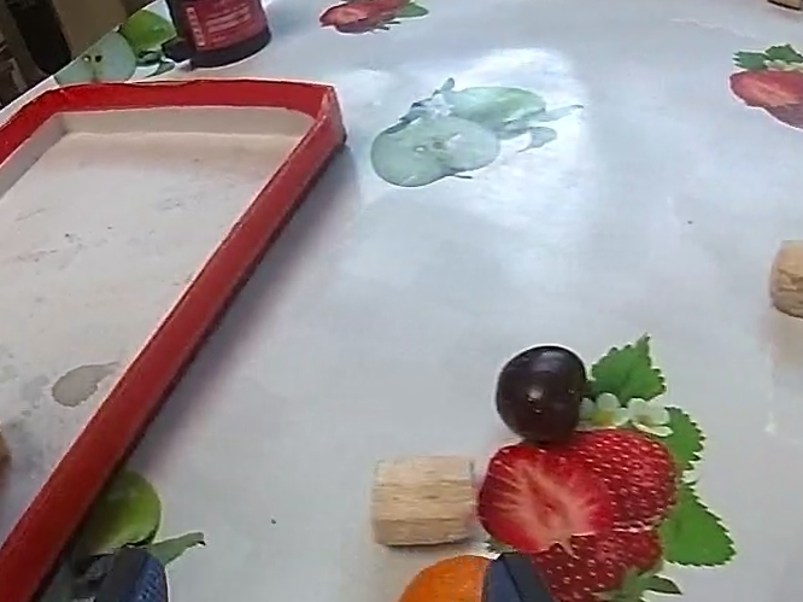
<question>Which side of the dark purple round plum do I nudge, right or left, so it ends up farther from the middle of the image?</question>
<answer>Left.</answer>
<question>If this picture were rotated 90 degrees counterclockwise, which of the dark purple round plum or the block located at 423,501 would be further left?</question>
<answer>The dark purple round plum.</answer>
